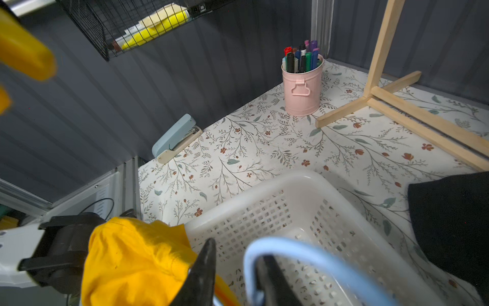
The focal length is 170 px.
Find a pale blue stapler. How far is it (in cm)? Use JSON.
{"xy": [184, 132], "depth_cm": 48.5}
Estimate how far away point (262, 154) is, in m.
0.411
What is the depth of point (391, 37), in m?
0.317
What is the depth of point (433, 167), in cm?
29.2
